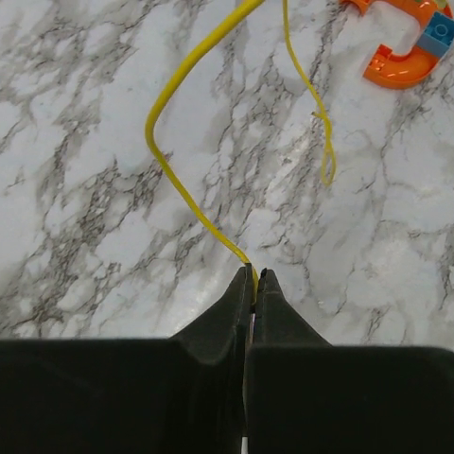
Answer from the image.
1. The blue brick @ (438, 35) width?
[1] 3cm
[2] 6cm
1
2. How far is the marble @ (415, 251) from where the picture was taken?
[1] 38cm
[2] 25cm
1
3. Work out how far the blue brick @ (438, 35) is from the camera's viewpoint.
[1] 18cm
[2] 37cm
[3] 78cm
2
